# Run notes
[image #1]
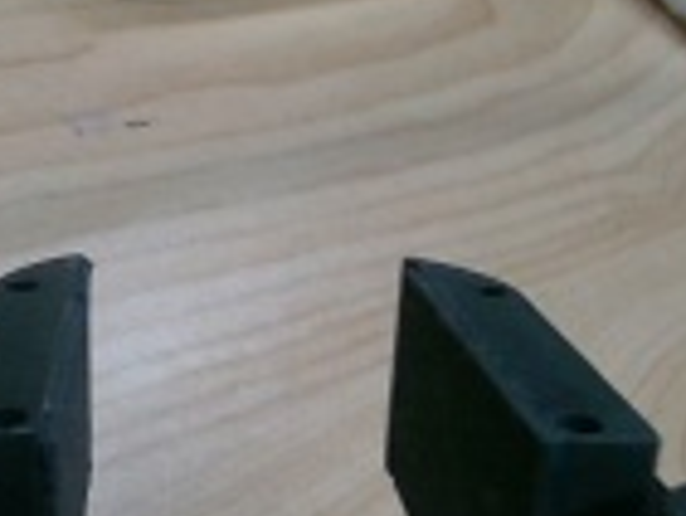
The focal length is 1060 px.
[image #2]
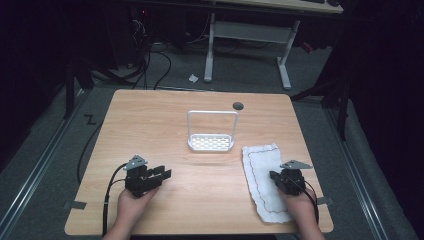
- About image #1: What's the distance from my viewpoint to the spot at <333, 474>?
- Approximately 6.7 in
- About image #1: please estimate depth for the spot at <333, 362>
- Approximately 7.3 in
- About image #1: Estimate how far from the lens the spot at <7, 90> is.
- Approximately 7.4 in
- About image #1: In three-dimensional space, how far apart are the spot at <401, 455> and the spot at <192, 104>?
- Approximately 4.8 in
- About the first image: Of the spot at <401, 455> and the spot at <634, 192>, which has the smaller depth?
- The spot at <401, 455>
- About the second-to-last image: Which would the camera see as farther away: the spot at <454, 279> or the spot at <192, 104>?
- The spot at <192, 104>
